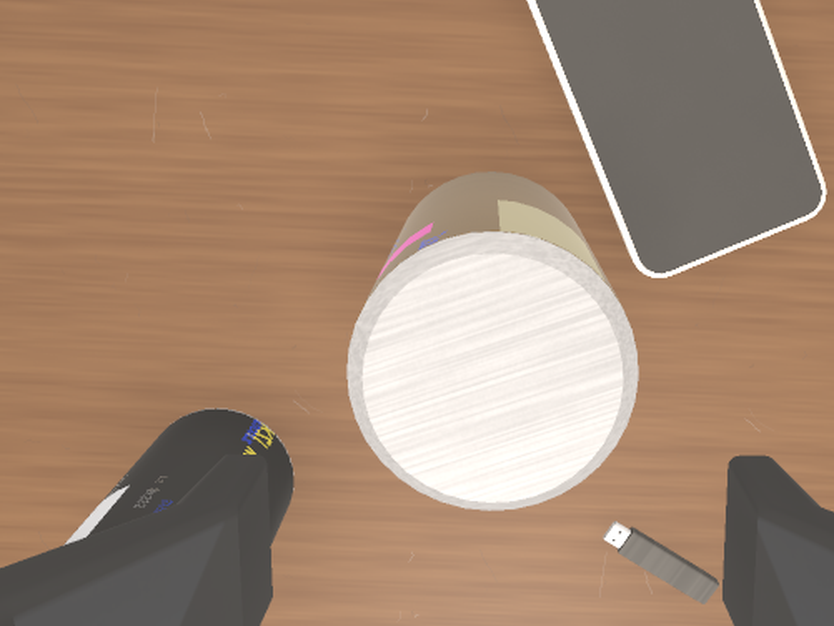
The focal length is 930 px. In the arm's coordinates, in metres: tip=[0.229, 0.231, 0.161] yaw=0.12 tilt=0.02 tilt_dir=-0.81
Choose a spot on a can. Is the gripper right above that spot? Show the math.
Can: pixel (491, 348)
Where the gripper would land: (493, 359)
Gap right in the image ≈ 0.000 m
Gap up in the image ≈ 0.003 m
Image right, in the arm's axes = (cos(yaw), sin(yaw)) = (cos(0.12), sin(0.12)) = (0.993, 0.120)
Image up, in the arm's axes = (-sin(yaw), cos(yaw)) = (-0.120, 0.993)
Move = gap right * image right + gap up * image up = 0.000 * (0.993, 0.120) + 0.003 * (-0.120, 0.993) = (0.000, 0.003) m
Target = tip + move = (0.229, 0.231) + (0.000, 0.003) = (0.229, 0.234) m
Length of the move = sqrt(0.000^2 + 0.003^2) = 0.003 m
Lined up (within 0.02 m)? 0.003 < 0.02, so yes
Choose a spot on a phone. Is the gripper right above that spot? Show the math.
Phone: pixel (660, 45)
Where the gripper would land: (493, 359)
Gap right in the image ≈ 0.056 m
Gap up in the image ≈ 0.070 m
Image right, in the arm's axes = (cos(yaw), sin(yaw)) = (cos(0.12), sin(0.12)) = (0.993, 0.120)
Image up, in the arm's axes = (-sin(yaw), cos(yaw)) = (-0.120, 0.993)
Move = gap right * image right + gap up * image up = 0.056 * (0.993, 0.120) + 0.070 * (-0.120, 0.993) = (0.047, 0.076) m
Target = tip + move = (0.229, 0.231) + (0.047, 0.076) = (0.276, 0.307) m
Length of the move = sqrt(0.047^2 + 0.076^2) = 0.089 m
Lined up (within 0.02 m)? 0.089 >= 0.02, so no
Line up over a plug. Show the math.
Plug: pixel (661, 561)
Where the gripper would land: (493, 359)
Gap right in the image ≈ 0.063 m
Gap up in the image ≈ -0.116 m
Image right, in the arm's axes = (cos(yaw), sin(yaw)) = (cos(0.12), sin(0.12)) = (0.993, 0.120)
Image up, in the arm's axes = (-sin(yaw), cos(yaw)) = (-0.120, 0.993)
Move = gap right * image right + gap up * image up = 0.063 * (0.993, 0.120) + (-0.116) * (-0.120, 0.993) = (0.076, -0.108) m
Target = tip + move = (0.229, 0.231) + (0.076, -0.108) = (0.305, 0.123) m
Length of the move = sqrt(0.076^2 + (-0.108)^2) = 0.132 m
Lined up already (within 0.02 m)? 0.132 >= 0.02, so no
